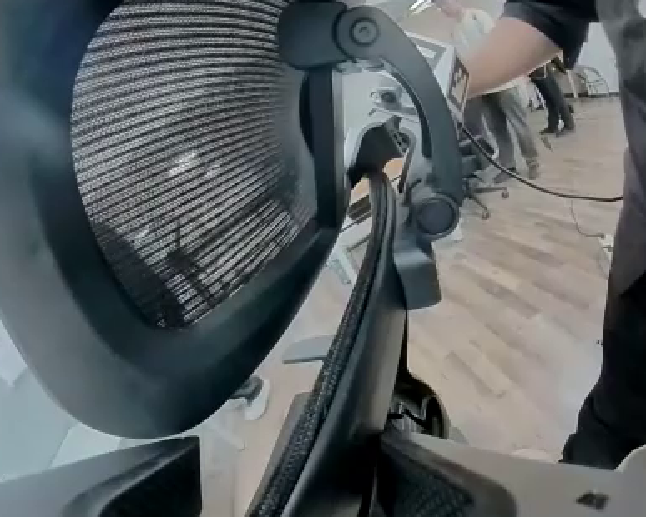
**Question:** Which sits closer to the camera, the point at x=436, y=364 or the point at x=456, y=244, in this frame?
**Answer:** In the comparison between the point at x=436, y=364 and the point at x=456, y=244, the closer to the camera is the point at x=436, y=364.

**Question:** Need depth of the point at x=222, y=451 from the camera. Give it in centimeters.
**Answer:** Seen from the camera, the point at x=222, y=451 lies at a depth of 120 centimetres.

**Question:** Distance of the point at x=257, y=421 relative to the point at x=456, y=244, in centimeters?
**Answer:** The point at x=456, y=244 and the point at x=257, y=421 sit about 187 centimetres from each other.

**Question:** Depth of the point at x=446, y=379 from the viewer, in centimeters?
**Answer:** The z-distance from the camera to the point at x=446, y=379 is 102 centimetres.

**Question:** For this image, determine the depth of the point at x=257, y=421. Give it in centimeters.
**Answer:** Seen from the camera, the point at x=257, y=421 lies at a depth of 129 centimetres.

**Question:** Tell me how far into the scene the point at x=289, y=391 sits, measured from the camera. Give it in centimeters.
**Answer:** By my estimate, the point at x=289, y=391 is 137 centimetres from the camera.

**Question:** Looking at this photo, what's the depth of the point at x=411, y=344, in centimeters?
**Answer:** By my estimate, the point at x=411, y=344 is 128 centimetres from the camera.

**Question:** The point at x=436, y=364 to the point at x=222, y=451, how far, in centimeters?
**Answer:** Measured in 3D, the distance from the point at x=436, y=364 to the point at x=222, y=451 is 138 centimetres.

